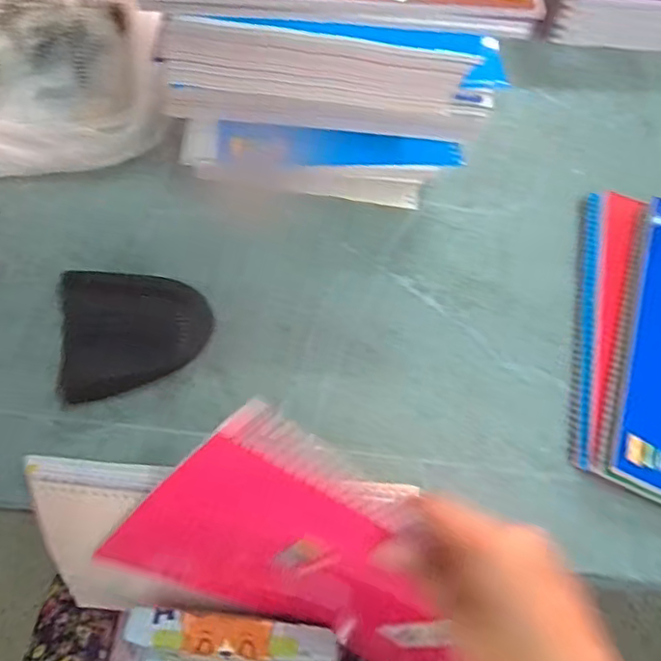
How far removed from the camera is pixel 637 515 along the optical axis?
444 millimetres

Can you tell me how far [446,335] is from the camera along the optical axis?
48.6 cm

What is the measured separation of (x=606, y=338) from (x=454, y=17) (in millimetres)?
271

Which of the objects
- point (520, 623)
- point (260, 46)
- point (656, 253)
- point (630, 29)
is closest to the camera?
point (520, 623)

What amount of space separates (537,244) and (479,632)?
1.125 ft

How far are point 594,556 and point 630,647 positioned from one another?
3.359 feet

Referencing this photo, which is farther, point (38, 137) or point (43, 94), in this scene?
point (43, 94)

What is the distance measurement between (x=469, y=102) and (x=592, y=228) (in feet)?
0.568

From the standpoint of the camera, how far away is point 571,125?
0.576m

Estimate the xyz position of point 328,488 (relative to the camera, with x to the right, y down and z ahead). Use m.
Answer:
(-0.002, 0.085, 0.330)

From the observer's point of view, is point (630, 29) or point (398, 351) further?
point (630, 29)

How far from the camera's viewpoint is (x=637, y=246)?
506 mm

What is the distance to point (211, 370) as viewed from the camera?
0.443 m

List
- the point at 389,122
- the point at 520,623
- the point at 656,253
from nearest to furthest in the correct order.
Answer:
the point at 520,623 < the point at 389,122 < the point at 656,253

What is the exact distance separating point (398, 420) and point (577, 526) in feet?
0.475

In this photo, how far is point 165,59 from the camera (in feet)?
1.276

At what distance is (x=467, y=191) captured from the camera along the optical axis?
538 mm

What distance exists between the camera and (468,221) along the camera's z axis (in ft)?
1.728

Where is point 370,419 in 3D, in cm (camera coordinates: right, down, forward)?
(2.8, 6.4, 45.0)

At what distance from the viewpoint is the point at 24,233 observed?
46.5cm

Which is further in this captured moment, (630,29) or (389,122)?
(630,29)

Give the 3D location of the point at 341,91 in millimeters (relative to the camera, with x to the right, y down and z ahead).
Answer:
(7, -182, 433)

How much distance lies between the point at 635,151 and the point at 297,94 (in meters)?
0.347
